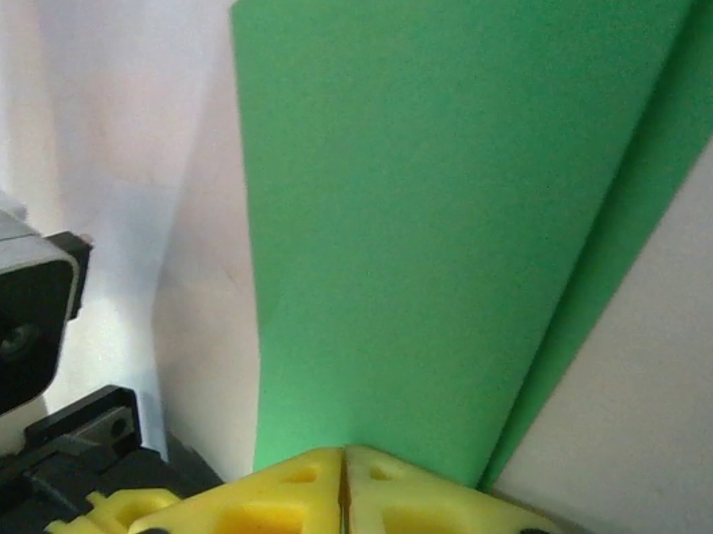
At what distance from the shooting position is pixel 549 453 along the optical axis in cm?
7.0

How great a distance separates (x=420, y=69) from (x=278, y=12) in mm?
34

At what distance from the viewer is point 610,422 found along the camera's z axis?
6.3 centimetres

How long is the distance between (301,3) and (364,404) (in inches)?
2.71

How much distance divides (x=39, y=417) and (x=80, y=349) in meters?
0.09

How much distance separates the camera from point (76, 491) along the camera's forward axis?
123 millimetres

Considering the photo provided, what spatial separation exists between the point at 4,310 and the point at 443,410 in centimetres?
8.7

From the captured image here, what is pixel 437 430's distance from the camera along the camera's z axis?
0.08 meters

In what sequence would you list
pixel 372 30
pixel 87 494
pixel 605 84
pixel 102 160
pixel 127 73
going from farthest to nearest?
pixel 102 160 > pixel 127 73 > pixel 87 494 > pixel 372 30 > pixel 605 84

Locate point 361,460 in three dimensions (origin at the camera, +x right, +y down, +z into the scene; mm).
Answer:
(1, 30, 82)

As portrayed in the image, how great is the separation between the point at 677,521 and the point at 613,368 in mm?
18

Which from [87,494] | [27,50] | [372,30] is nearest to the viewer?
[372,30]

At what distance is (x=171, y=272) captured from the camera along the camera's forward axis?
14.8 cm

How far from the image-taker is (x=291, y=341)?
107 millimetres

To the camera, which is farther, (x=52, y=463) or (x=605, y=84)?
(x=52, y=463)

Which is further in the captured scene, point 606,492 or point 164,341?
point 164,341

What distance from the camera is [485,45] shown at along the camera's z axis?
66 mm

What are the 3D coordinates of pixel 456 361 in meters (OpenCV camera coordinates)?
(0.014, 0.014, 0.077)

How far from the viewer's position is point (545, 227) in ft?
0.21

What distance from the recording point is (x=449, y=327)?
0.08 metres

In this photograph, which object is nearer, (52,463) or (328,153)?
(328,153)

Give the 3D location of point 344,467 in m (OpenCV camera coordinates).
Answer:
(-0.002, 0.031, 0.081)
